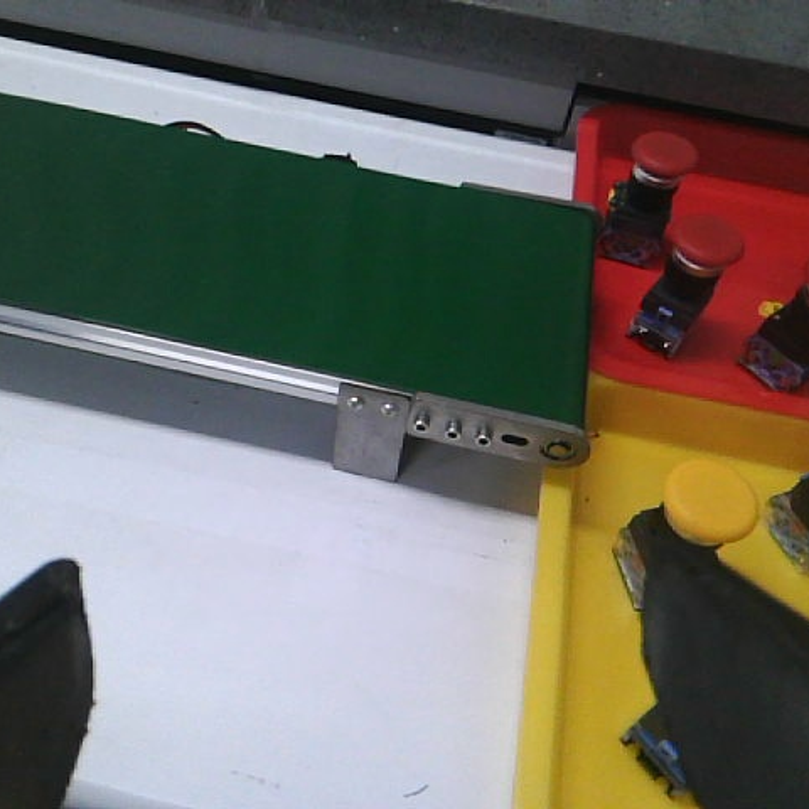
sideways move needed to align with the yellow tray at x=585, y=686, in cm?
Right 9.4 cm
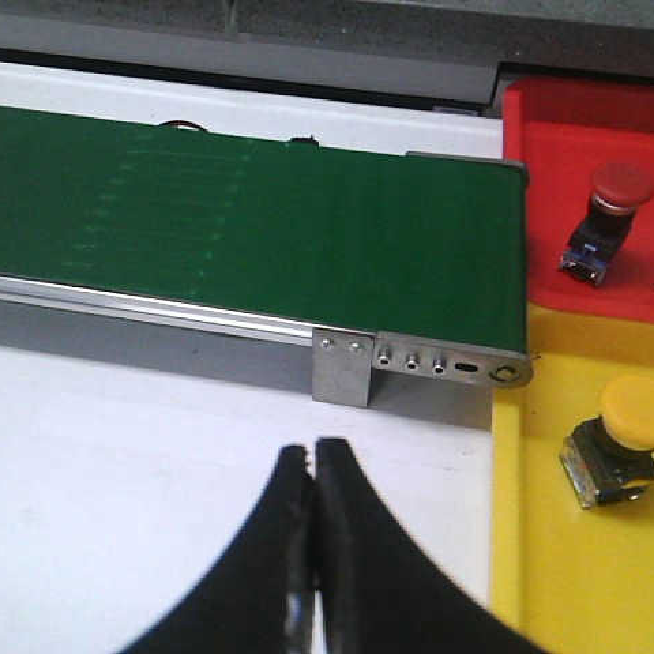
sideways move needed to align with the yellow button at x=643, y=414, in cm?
Right 14.7 cm
